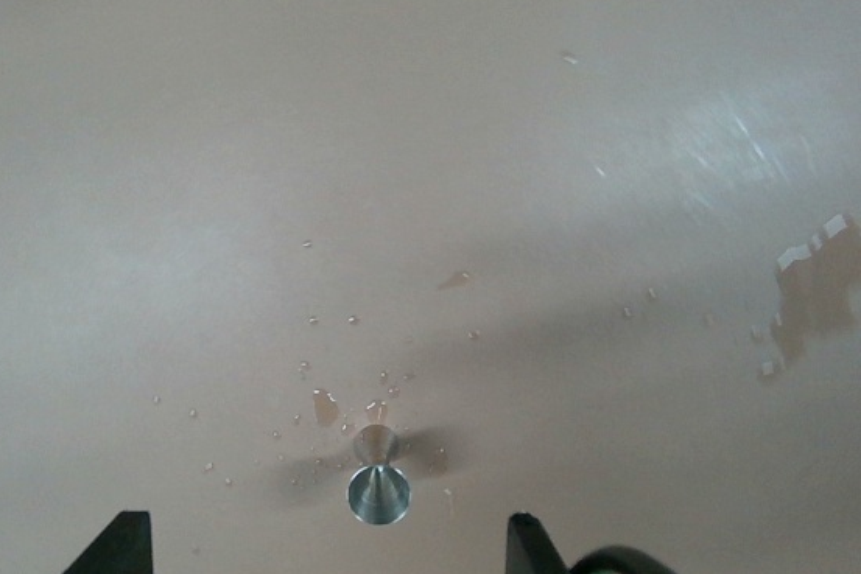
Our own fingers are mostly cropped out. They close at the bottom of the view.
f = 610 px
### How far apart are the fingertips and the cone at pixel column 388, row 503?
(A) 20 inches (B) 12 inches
B

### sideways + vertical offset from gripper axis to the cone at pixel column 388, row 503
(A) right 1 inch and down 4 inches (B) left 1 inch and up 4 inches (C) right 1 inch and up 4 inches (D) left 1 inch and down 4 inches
A

